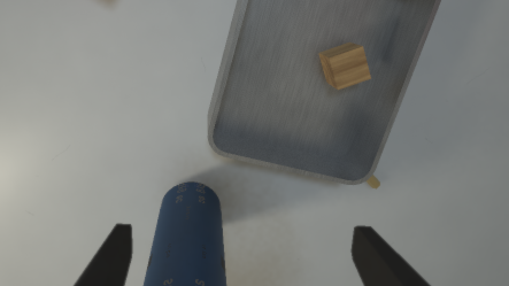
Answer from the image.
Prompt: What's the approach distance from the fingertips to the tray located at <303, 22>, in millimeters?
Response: around 194mm

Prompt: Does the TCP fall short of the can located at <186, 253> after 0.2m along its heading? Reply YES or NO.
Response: NO

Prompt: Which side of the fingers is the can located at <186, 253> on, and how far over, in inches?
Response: left 1.0in

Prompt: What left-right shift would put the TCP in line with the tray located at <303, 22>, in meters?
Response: right 0.062m

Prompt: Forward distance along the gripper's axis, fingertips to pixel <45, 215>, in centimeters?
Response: around 19.0cm

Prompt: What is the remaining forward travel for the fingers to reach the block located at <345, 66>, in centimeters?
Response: around 16.8cm

